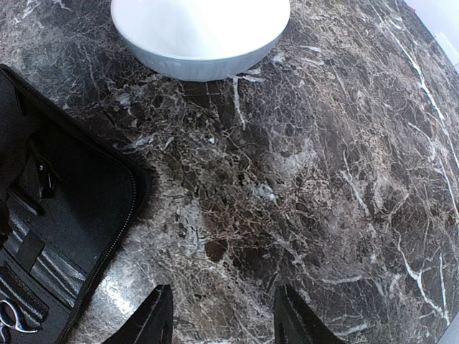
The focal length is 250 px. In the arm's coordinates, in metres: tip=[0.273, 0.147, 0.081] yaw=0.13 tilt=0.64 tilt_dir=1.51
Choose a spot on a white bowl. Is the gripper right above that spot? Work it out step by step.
White bowl: at (201, 36)
Going straight down, the gripper lands at: (209, 265)
Error right in the image ≈ -0.012 m
Error up in the image ≈ 0.130 m
Image right, in the arm's axes = (cos(yaw), sin(yaw)) = (cos(0.13), sin(0.13)) = (0.992, 0.130)
Image up, in the arm's axes = (-sin(yaw), cos(yaw)) = (-0.130, 0.992)
Move = error right * image right + error up * image up = -0.012 * (0.992, 0.130) + 0.130 * (-0.130, 0.992) = (-0.029, 0.127) m
Target = tip + move = (0.273, 0.147) + (-0.029, 0.127) = (0.244, 0.274) m
Distance to move = sqrt((-0.029)^2 + 0.127^2) = 0.130 m
Lined up (within 0.02 m)? 0.130 >= 0.02, so no
